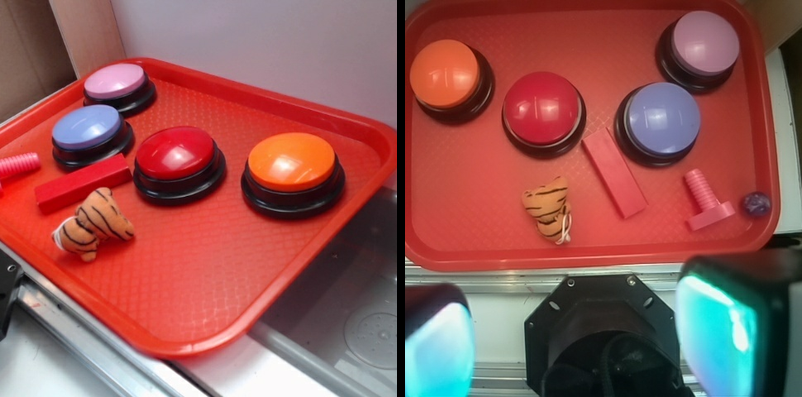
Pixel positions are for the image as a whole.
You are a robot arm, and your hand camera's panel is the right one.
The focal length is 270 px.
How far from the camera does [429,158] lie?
278 millimetres

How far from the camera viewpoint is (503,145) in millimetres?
287

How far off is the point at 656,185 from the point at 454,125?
230 millimetres

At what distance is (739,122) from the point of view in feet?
1.044

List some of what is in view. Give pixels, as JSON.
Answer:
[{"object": "black round mount", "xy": [602, 339]}]

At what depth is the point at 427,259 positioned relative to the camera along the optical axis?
266 millimetres

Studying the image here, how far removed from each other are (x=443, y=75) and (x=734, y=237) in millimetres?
349

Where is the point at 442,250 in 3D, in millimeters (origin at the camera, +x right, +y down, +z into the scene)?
(-173, 56, 276)

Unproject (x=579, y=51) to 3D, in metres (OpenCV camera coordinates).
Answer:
(-0.026, -0.165, 0.301)

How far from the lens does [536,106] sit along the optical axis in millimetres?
253

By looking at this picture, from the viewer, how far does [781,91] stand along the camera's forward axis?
1.082ft

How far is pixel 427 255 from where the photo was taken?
0.882 feet

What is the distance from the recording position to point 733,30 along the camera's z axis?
0.285 metres

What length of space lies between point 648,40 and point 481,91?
195mm

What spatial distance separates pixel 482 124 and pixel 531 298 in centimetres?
19.7
